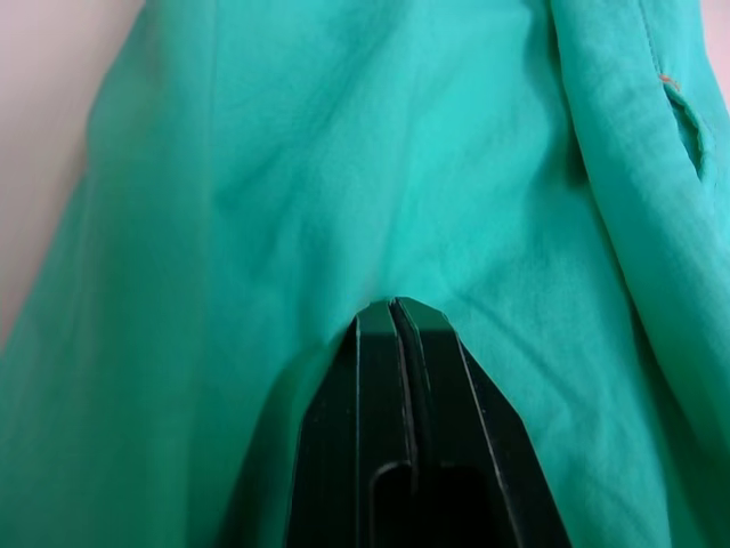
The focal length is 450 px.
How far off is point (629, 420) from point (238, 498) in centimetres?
7.7

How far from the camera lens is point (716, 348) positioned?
8.8 cm

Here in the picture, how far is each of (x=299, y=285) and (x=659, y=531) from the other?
81 mm

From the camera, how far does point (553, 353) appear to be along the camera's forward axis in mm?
95

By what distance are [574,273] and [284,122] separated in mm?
76

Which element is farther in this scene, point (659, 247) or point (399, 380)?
point (659, 247)

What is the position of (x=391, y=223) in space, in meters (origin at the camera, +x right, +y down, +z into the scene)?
(0.006, -0.010, 0.096)

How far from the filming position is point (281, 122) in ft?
0.32

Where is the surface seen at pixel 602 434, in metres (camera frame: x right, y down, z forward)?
(0.047, 0.032, 0.088)

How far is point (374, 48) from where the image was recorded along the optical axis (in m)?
0.11

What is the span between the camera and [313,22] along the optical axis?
10.7 centimetres

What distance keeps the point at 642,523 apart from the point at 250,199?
0.316 feet

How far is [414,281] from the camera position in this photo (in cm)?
9.7

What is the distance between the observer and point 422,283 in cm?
9.8

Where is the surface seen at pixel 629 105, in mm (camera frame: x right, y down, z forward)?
(69, -44, 116)

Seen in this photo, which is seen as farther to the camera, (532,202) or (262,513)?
(532,202)

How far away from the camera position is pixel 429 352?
0.228 feet

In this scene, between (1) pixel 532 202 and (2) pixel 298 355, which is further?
(1) pixel 532 202

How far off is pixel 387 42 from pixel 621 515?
0.364 feet

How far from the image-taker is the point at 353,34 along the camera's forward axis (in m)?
0.11

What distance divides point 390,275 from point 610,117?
0.07 metres
